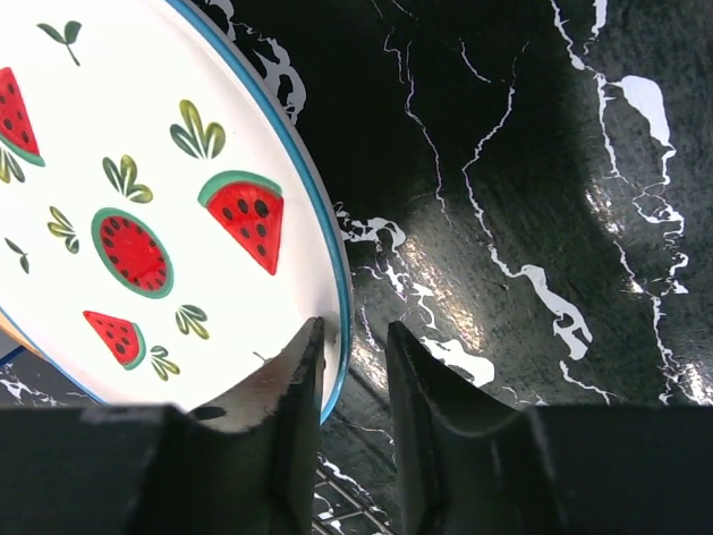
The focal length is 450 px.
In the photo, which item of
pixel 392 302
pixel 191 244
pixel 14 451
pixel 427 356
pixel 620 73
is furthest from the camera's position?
pixel 392 302

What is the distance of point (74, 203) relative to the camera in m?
0.18

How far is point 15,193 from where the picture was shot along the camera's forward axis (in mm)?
184

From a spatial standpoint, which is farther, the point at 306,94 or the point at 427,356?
the point at 306,94

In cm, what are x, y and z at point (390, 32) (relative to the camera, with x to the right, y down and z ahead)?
(1.2, -8.0, 15.0)

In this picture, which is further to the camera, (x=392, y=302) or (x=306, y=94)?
(x=392, y=302)

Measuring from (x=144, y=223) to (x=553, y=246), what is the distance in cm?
15.7

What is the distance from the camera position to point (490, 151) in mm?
160

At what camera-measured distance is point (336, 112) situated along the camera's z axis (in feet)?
0.56

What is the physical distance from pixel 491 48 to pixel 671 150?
0.07m

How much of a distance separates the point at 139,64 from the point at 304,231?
7.0cm

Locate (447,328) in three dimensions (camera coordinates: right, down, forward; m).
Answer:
(0.042, 0.028, 0.204)

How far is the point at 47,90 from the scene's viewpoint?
15.3 centimetres

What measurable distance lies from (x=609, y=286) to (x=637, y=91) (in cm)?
7.2

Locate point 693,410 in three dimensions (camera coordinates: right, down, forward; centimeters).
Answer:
(2.6, 1.1, 3.4)

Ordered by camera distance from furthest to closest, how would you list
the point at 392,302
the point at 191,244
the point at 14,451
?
1. the point at 392,302
2. the point at 191,244
3. the point at 14,451

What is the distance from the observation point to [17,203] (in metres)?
0.19

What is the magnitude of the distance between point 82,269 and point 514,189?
184 millimetres

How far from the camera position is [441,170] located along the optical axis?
16.8cm

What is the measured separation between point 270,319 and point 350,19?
0.360 feet

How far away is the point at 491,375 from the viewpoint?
21.0 centimetres

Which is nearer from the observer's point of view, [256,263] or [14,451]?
[14,451]

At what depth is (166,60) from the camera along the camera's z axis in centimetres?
13.0
